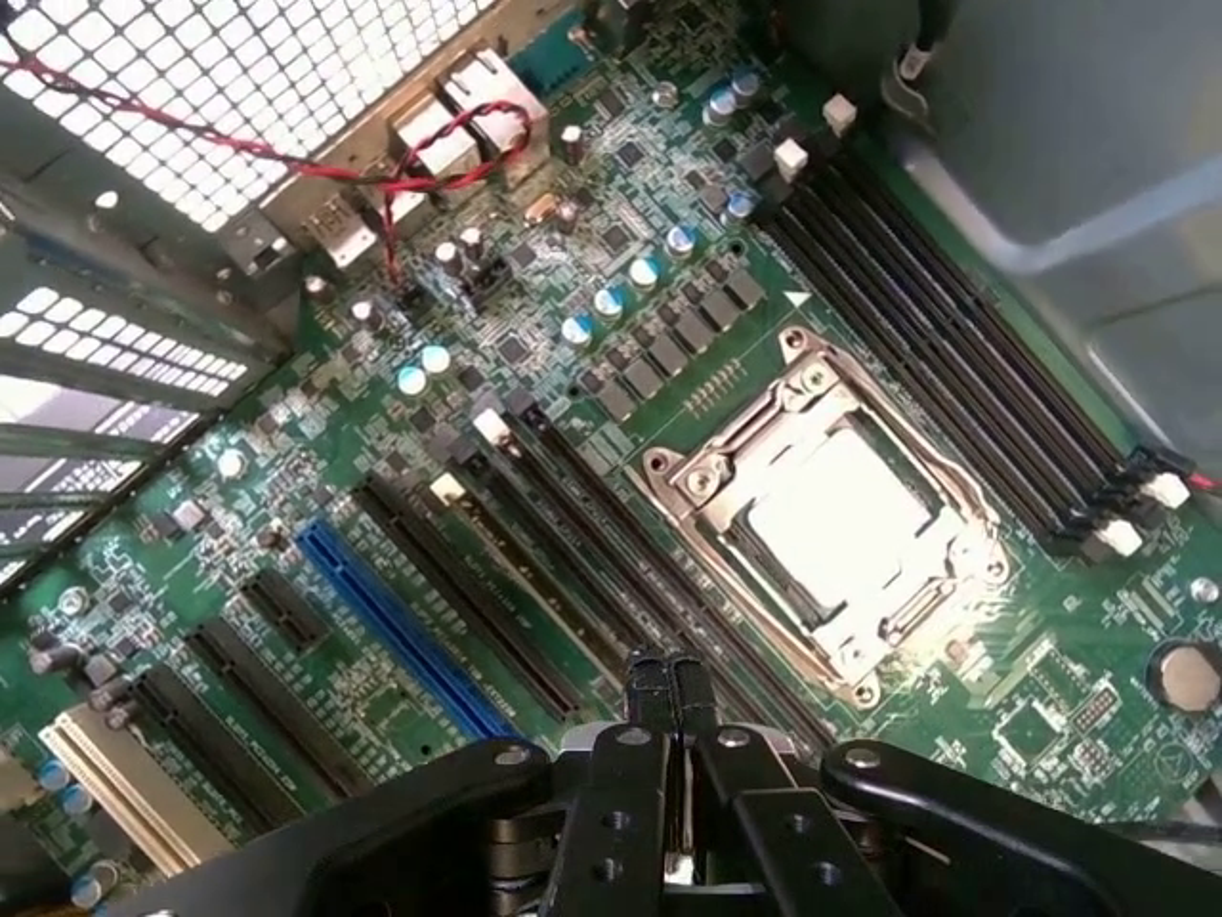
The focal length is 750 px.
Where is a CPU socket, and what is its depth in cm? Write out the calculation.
Location: (842, 530)
Edge pixels: (739, 413), (937, 631)
Apparent size = sqrt((937 - 739)**2 + (631 - 413)**2) = 294 px
Real size ~ 8.9 cm
Depth = focal length * real size / apparent size = 750 * 8.9 / 294 = 22.7 cm
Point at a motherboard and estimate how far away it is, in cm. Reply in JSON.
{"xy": [558, 459], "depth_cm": 22.2}
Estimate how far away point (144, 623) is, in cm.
21.5
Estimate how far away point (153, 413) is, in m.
0.192
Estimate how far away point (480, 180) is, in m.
0.219
